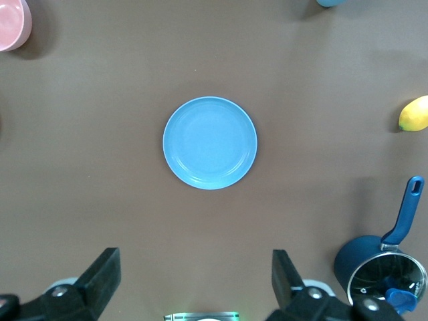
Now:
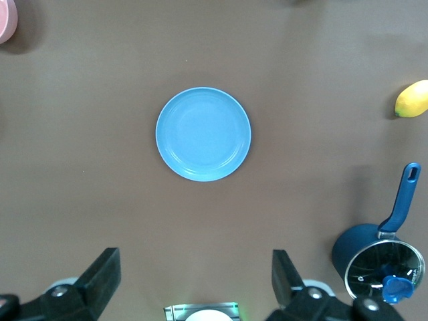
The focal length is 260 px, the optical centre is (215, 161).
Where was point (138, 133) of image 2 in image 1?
[145, 140]
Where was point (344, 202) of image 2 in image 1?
[347, 214]
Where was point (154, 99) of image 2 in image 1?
[162, 107]
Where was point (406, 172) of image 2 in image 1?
[409, 185]
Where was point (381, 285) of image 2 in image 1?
[384, 298]
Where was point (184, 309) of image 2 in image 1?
[185, 318]
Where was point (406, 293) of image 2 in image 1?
[409, 307]
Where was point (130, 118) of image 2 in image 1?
[138, 124]
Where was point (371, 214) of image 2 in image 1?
[374, 225]
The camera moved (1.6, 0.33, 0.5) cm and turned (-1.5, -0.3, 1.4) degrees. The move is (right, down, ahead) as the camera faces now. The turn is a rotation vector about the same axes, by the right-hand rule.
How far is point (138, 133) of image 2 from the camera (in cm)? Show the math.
Same point in image 1: (145, 140)
Lens distortion: small
Without the rotation = (145, 140) rotated by (1.5, 0.3, -1.4) degrees = (146, 135)
Disparity in x = 146 - 138 = 8 px, too small to triangulate
Depth by eye ≈ 56.2 cm
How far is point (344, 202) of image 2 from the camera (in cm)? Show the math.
Same point in image 1: (347, 214)
Lens distortion: small
Without the rotation = (347, 214) rotated by (1.5, 0.3, -1.4) degrees = (349, 204)
Disparity in x = 349 - 344 = 5 px, too small to triangulate
Depth by eye ≈ 60.7 cm
